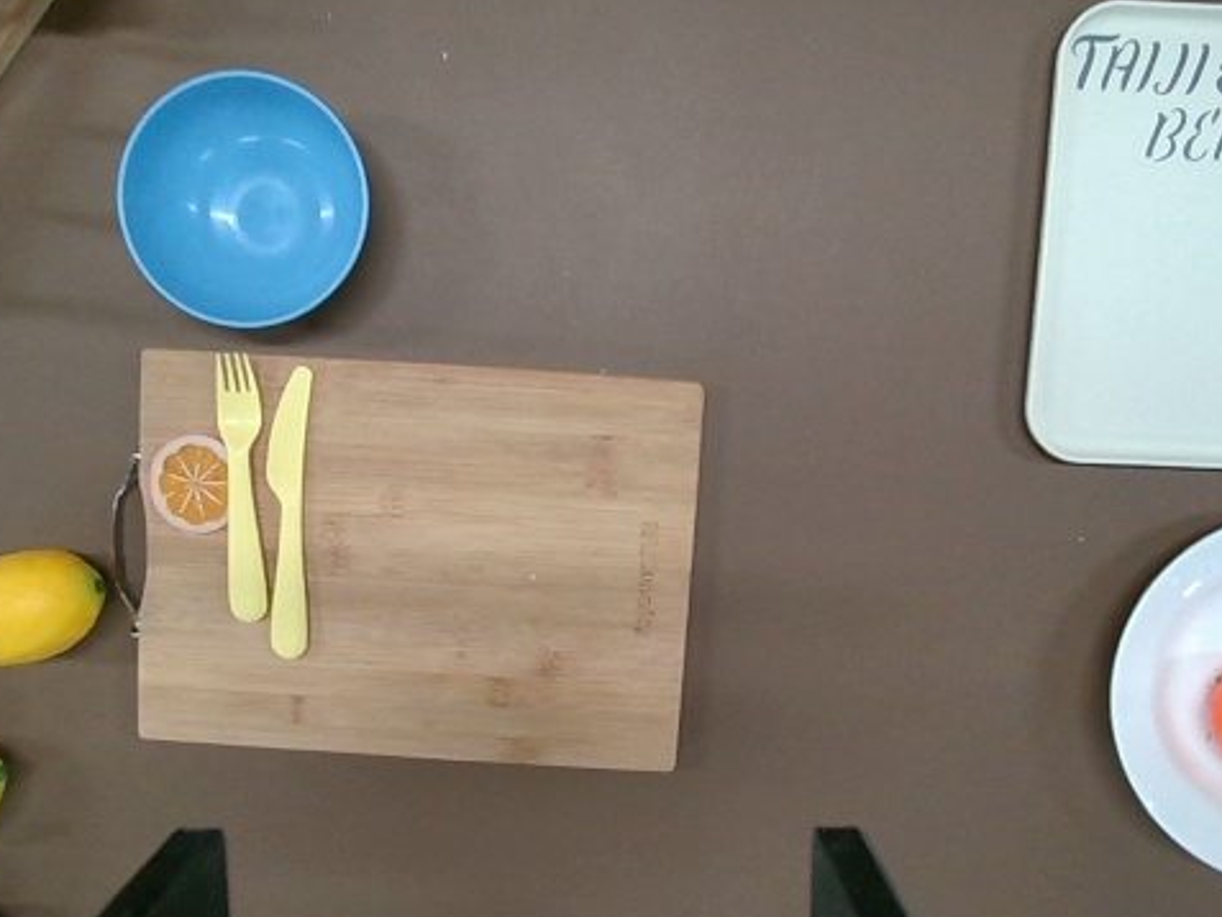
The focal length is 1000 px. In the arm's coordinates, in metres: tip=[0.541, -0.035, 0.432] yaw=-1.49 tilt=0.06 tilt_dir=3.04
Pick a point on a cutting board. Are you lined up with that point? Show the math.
Cutting board: pixel (500, 516)
Spot straight below the gripper: (575, 475)
Offset right in the image ≈ -0.044 m
Offset up in the image ≈ -0.023 m
Image right, in the arm's axes = (cos(yaw), sin(yaw)) = (cos(-1.49), sin(-1.49)) = (0.081, -0.997)
Image up, in the arm's axes = (-sin(yaw), cos(yaw)) = (0.997, 0.081)
Move = offset right × image right + offset up × image up = -0.044 × (0.081, -0.997) + (-0.023) × (0.997, 0.081) = (-0.026, 0.042) m
Goal = tip + move = (0.541, -0.035) + (-0.026, 0.042) = (0.515, 0.007) m
Distance to move = √((-0.026)² + 0.042²) = 0.049 m
Lined up (within 0.02 m)? 0.049 ≥ 0.02, so no
